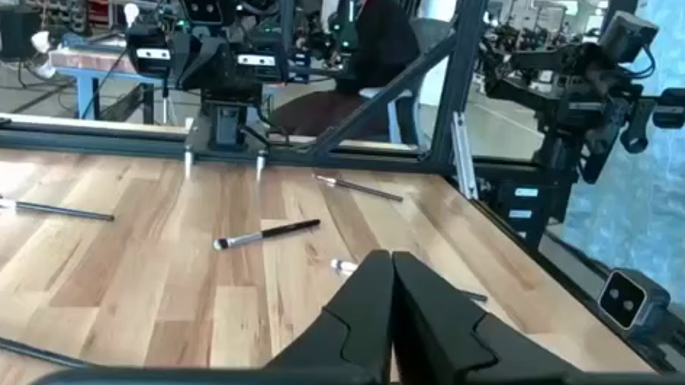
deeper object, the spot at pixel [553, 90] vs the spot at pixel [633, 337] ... The spot at pixel [553, 90].
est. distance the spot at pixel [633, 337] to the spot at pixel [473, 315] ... 17 in.
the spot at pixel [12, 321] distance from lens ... 13 in.
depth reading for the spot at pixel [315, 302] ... 16 in.
